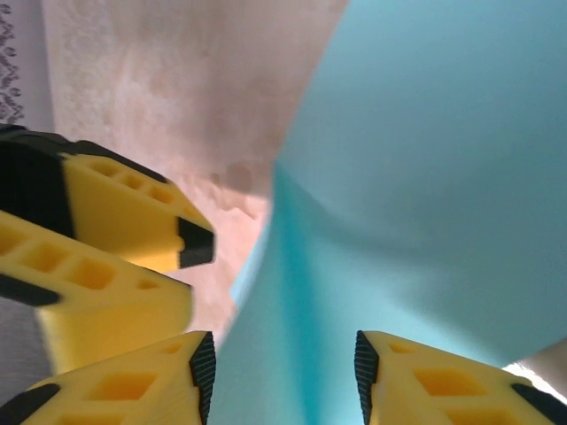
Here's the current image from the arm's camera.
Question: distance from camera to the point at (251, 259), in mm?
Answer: Looking through the camera, the point at (251, 259) is about 183 mm away.

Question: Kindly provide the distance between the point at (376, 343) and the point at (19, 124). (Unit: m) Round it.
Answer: The point at (376, 343) and the point at (19, 124) sit about 0.69 m from each other.

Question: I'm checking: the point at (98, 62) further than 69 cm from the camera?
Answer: no

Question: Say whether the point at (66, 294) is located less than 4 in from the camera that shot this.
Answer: yes

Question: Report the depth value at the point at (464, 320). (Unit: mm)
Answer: The camera is separated from the point at (464, 320) by 103 mm.

